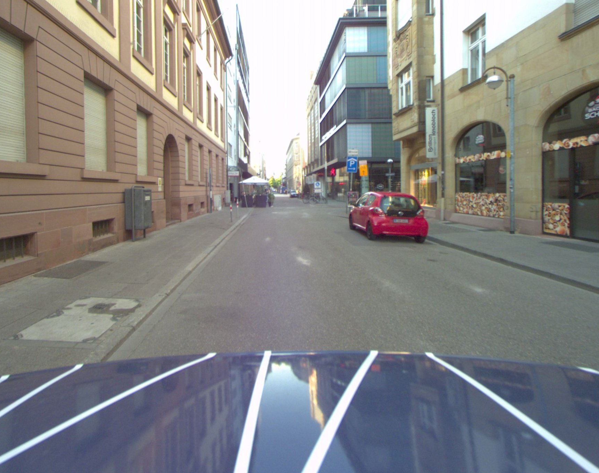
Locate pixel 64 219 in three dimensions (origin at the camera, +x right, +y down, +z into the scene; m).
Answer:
(-4.61, -0.33, 5.70)

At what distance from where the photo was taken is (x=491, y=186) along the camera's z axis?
12897 millimetres

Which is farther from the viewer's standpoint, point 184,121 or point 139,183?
point 184,121

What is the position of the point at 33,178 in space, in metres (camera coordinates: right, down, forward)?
(-4.53, -0.96, 4.80)

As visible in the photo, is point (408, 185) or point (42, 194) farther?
point (408, 185)

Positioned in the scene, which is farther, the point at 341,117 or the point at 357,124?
the point at 341,117

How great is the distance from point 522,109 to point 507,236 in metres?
3.76

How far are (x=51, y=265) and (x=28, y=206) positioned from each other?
119 cm

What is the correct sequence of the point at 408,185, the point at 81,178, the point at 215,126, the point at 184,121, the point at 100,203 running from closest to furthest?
the point at 81,178 → the point at 100,203 → the point at 184,121 → the point at 408,185 → the point at 215,126

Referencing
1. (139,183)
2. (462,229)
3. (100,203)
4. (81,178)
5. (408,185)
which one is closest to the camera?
(81,178)

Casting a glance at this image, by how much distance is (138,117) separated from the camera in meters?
9.22

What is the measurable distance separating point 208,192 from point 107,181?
12.2m

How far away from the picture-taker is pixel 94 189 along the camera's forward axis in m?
6.70

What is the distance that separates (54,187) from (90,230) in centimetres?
171

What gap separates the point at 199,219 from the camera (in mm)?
15691

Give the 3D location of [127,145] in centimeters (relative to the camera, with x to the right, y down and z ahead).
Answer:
(-491, -255, 817)

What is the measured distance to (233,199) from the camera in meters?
33.0

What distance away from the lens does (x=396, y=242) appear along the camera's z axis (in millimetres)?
10255

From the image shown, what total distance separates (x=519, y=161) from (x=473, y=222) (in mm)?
2942

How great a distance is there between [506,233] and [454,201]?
3168 mm

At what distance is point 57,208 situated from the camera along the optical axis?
218 inches

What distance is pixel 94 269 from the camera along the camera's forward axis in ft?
19.8

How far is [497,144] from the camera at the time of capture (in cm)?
1359
